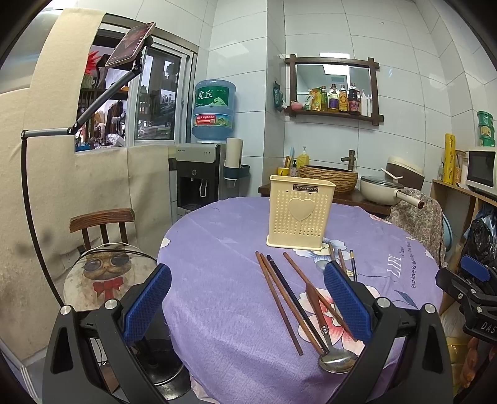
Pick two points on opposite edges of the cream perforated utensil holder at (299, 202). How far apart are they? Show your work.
Physical span: about 13.0 cm
Opposite edges: (269, 210), (328, 216)
Span in pixels = sqrt((328 - 269)^2 + (216 - 210)^2) = 59 px
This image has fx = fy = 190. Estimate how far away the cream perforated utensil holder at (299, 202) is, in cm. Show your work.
Distance = focal length * physical span / span in pixels = 190 * 13.0 / 59 = 41.9 cm
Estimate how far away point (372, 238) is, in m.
0.456
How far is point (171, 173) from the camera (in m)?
1.134
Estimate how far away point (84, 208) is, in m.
0.652
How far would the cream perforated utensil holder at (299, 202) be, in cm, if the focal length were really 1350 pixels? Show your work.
Distance = focal length * physical span / span in pixels = 1350 * 13.0 / 59 = 297.5 cm
